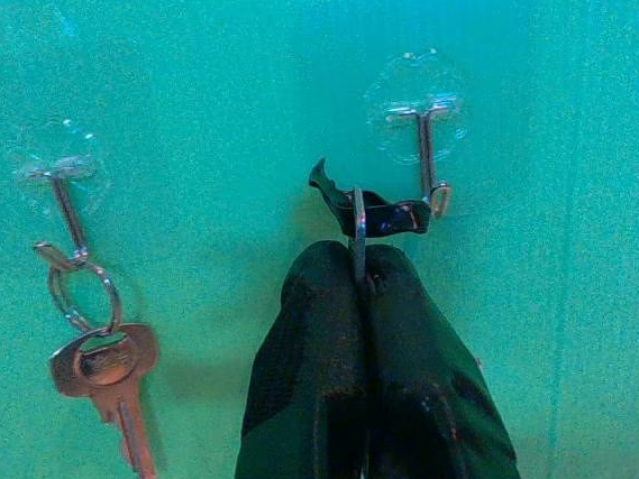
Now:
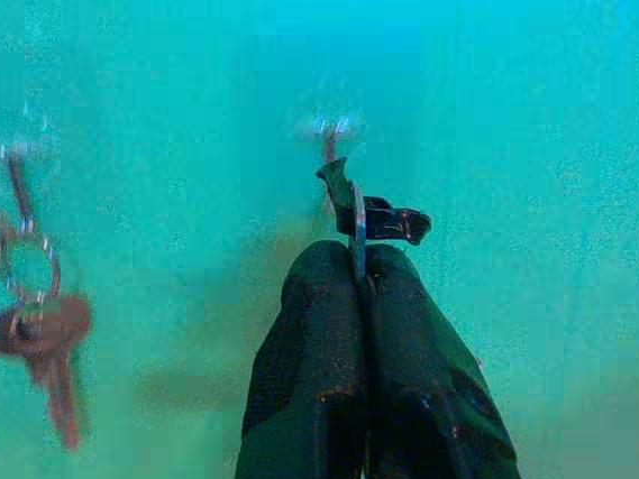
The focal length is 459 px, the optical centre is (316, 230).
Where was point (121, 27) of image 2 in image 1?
[162, 12]
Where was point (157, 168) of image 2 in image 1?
[216, 175]
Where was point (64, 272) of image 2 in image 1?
[124, 297]
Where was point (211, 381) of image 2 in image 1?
hidden
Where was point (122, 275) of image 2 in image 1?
[187, 298]
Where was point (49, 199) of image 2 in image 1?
[102, 219]
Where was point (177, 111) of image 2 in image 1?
[234, 106]
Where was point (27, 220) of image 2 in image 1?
[80, 245]
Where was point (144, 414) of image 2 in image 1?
[222, 445]
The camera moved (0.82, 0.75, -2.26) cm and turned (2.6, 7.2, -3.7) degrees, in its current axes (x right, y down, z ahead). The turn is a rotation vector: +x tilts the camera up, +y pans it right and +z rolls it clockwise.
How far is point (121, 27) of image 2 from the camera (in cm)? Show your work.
Same point in image 1: (162, 12)
Lens distortion: small
With the camera's turn undone = (162, 12) rotated by (-2.6, -7.2, 3.7) degrees = (113, 15)
Parallax in y = 15 - 27 = -12 px
Pixels from centre = 15 - 230 = -215 px
Depth = (focal length · move down - pixels from centre · move ahead) / parallax = (459 · 0.75 - (-215) · (-2.26)) / (-12) = (344.25 - 485.9) / (-12) = -141.65 / (-12) = 11.8 cm
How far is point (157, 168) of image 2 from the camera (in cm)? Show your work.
Same point in image 1: (216, 175)
Lens distortion: small
With the camera's turn undone = (216, 175) rotated by (-2.6, -7.2, 3.7) degrees = (157, 186)
Parallax in y = 186 - 168 = 18 px
Pixels from centre = 186 - 230 = -44 px
Depth = (focal length · move down - pixels from centre · move ahead) / parallax = (459 · 0.75 - (-44) · (-2.26)) / 18 = (344.25 - 99.44) / 18 = 244.81 / 18 = 13.6 cm
